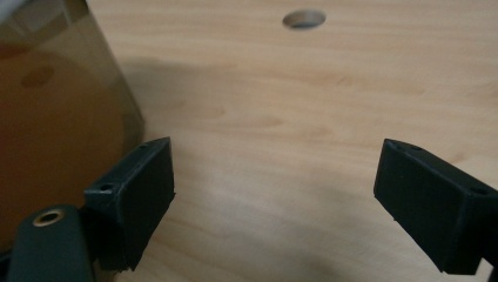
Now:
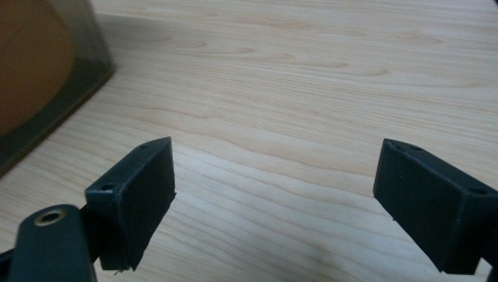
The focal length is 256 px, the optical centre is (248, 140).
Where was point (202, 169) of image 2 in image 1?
out of view
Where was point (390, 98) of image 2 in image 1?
hidden
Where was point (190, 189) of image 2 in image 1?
out of view
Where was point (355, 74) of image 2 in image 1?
hidden
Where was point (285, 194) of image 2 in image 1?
out of view
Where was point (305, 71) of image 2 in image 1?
[349, 156]
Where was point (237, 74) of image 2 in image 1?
[262, 162]
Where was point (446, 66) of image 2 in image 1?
out of view
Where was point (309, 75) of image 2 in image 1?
[354, 164]
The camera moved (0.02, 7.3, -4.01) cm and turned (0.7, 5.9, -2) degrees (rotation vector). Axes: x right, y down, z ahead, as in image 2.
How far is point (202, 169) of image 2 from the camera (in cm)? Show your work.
In image 1: out of view, so can't triangulate
Estimated depth: about 15.5 cm
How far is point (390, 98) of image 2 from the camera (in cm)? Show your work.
In image 1: hidden, so can't triangulate
Estimated depth: about 18.8 cm
